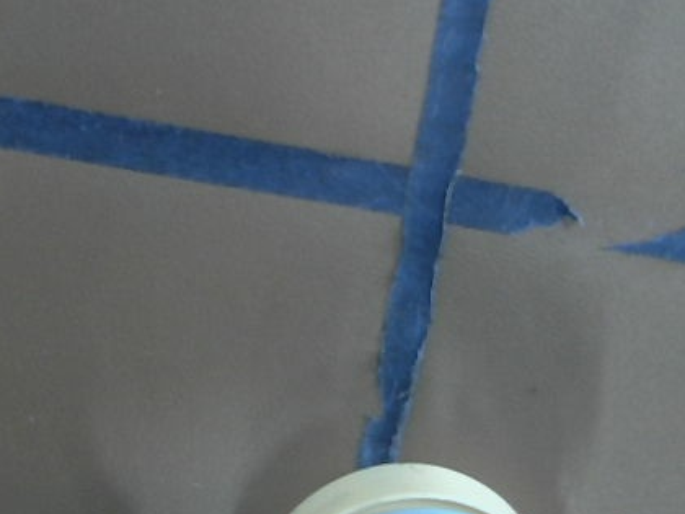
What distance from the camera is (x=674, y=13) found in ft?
0.50

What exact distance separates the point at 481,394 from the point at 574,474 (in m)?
0.03

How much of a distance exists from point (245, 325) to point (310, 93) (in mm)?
48

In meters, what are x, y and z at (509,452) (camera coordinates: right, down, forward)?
(0.035, 0.041, 0.162)

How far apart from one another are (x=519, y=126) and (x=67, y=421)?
108mm

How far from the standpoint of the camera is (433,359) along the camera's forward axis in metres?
0.16

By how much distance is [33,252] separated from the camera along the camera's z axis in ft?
0.48

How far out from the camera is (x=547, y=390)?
16.0 centimetres

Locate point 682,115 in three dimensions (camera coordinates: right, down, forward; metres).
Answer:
(0.069, -0.029, 0.155)

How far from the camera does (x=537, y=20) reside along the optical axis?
0.15 m

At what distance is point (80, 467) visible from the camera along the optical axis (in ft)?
0.50

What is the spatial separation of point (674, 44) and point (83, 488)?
5.87 inches

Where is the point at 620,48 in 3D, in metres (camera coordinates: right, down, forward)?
(0.056, -0.042, 0.152)

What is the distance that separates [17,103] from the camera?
0.468 ft

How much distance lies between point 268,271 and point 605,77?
0.257 ft

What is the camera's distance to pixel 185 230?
0.489 ft

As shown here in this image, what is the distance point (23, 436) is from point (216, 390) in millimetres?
39

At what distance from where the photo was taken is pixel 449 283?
6.12 inches
